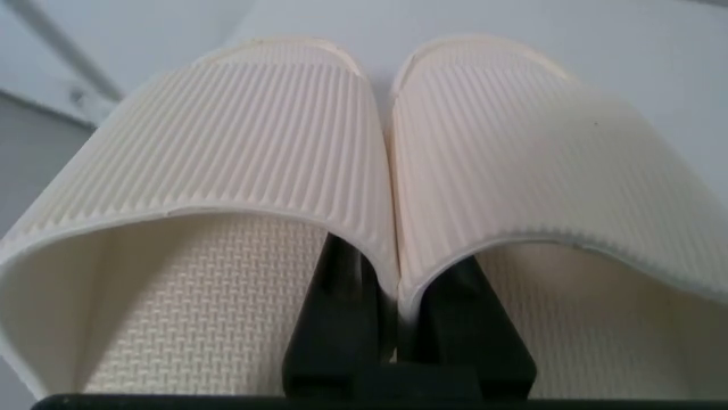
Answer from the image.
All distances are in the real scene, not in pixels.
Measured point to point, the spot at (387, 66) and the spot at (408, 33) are 0.042m apart.
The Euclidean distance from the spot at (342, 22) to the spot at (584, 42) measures 0.198m.
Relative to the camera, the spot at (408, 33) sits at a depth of 0.311m.
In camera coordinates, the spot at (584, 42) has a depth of 0.294m.
